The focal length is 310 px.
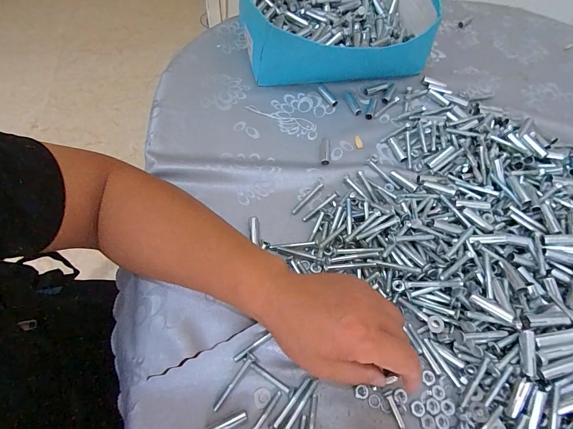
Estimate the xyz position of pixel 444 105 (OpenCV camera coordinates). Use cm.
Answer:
(24.7, -17.1, 49.2)

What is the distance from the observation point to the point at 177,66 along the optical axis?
0.498 m

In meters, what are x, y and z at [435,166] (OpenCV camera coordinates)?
(0.204, -0.066, 0.429)

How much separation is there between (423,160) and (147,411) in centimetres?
43.1

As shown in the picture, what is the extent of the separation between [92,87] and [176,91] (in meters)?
1.332

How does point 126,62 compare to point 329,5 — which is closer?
point 329,5

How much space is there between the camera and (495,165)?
0.412 metres

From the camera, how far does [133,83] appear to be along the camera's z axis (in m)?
1.523

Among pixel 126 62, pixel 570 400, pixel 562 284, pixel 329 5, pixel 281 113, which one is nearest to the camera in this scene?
pixel 570 400

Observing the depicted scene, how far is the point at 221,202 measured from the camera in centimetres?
38.4

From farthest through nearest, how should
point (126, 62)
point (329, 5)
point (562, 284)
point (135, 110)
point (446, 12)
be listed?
point (126, 62), point (135, 110), point (446, 12), point (329, 5), point (562, 284)

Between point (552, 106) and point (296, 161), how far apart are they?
44.5cm

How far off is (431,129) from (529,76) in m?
0.252

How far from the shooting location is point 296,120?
1.513 feet

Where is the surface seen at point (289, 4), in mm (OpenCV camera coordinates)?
(5, -343, 514)

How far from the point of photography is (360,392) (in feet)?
0.987

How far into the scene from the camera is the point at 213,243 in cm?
29.1

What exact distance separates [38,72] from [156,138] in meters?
1.624

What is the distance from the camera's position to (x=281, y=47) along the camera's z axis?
1.421ft

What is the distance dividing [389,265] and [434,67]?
391mm

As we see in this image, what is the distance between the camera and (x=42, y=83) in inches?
59.18

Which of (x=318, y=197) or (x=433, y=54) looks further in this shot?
(x=433, y=54)

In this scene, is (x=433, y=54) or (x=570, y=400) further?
(x=433, y=54)
